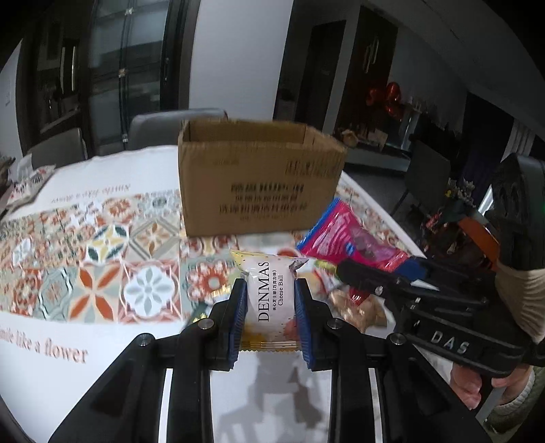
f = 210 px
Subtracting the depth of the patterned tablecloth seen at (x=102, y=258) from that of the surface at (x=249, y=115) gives 1.045 m.
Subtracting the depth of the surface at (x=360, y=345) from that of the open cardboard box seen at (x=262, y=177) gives 0.199 m.
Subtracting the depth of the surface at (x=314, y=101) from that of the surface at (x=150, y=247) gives -2.388 m.
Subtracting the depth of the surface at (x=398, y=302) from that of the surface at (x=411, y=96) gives 1.998 m.
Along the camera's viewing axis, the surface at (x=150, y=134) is 0.583 m out.
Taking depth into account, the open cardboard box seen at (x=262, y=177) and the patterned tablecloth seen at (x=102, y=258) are 0.279 m apart.
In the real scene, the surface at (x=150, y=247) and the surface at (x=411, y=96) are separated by 3.586 m, point to point.
